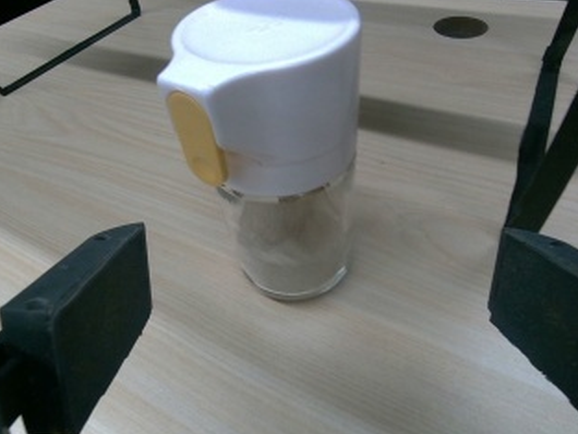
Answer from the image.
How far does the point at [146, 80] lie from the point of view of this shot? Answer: 0.377m
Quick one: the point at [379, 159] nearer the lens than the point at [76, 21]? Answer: yes
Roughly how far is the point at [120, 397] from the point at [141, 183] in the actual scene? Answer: 0.144m
